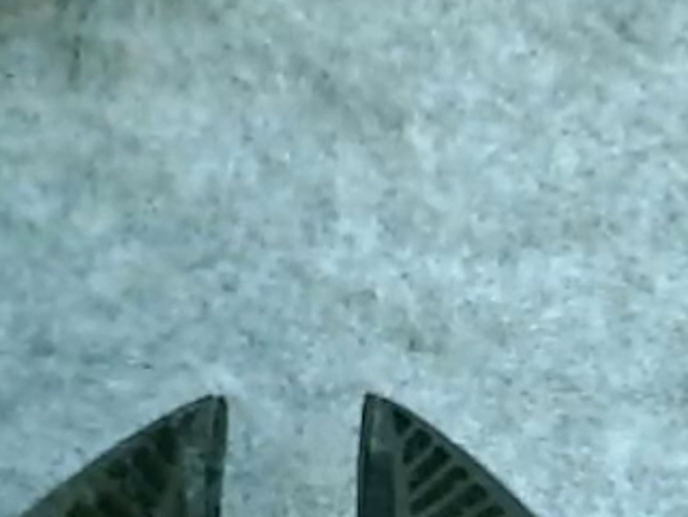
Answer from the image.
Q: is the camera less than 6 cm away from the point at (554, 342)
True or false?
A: false
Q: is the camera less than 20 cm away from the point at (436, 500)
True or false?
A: true
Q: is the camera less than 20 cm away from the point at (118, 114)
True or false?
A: true
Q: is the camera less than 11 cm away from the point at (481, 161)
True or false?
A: false
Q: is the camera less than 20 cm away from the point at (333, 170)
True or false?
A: true
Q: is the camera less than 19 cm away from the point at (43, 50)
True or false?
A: true
